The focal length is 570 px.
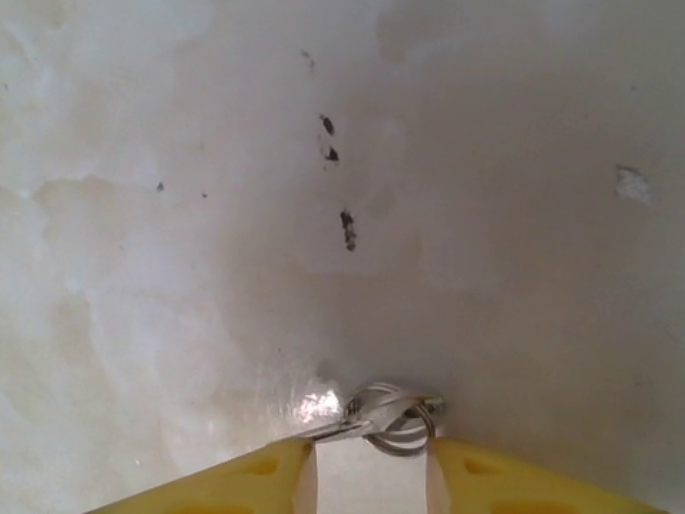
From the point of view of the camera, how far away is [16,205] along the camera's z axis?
0.108 meters

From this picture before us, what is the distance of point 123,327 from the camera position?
0.362ft

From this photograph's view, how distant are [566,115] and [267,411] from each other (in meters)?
0.072

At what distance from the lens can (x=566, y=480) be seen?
2.87 inches

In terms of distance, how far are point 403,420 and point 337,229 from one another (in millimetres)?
34

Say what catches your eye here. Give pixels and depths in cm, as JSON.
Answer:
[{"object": "key", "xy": [383, 415], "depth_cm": 9.6}]

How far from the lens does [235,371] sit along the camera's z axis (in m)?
0.104

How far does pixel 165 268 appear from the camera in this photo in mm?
101

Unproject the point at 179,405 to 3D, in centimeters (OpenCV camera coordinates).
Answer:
(-3.2, 2.9, 11.3)

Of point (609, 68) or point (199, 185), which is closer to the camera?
point (609, 68)

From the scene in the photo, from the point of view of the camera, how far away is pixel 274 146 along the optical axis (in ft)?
0.280

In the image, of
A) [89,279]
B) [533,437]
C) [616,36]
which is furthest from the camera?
[89,279]

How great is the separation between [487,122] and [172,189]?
0.171 feet

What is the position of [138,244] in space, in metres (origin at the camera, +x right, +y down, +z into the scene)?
(-0.036, -0.002, 0.101)

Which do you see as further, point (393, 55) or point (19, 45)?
point (19, 45)

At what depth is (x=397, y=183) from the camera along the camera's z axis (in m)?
0.081

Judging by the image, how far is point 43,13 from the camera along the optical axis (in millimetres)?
91
